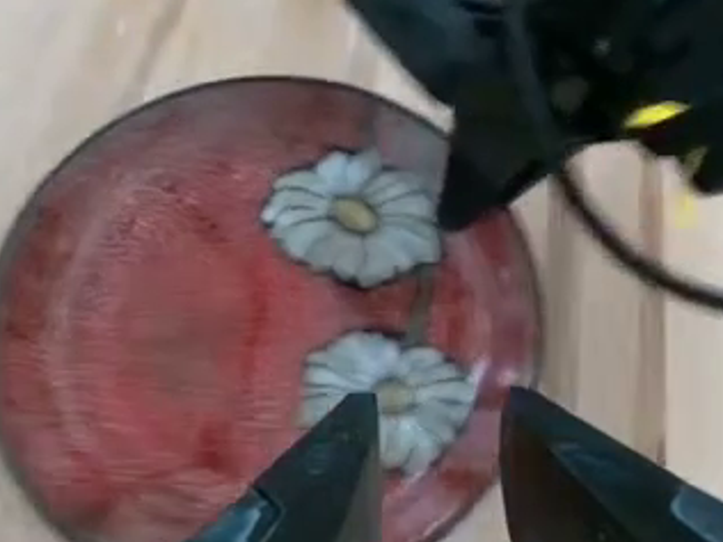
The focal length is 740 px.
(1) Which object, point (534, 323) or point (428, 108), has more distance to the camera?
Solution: Point (428, 108).
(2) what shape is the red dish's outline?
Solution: The red dish is round.
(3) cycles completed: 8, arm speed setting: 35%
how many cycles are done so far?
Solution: 8 cycles have been completed so far.
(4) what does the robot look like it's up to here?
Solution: It seems to be reaching its gripper toward a round dish on the table, perhaps to pick it up.
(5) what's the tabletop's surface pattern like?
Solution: It's a light wood surface with darker grain streaks running through it.
